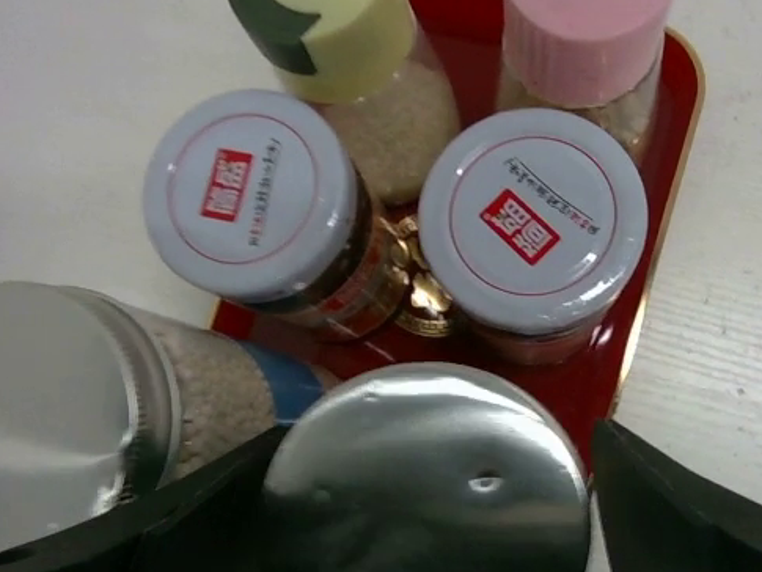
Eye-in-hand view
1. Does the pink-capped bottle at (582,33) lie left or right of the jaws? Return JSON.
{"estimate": "right"}
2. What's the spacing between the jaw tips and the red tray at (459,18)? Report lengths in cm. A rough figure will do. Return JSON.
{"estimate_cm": 21}
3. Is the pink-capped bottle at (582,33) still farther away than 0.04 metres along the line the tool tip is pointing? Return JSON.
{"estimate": true}
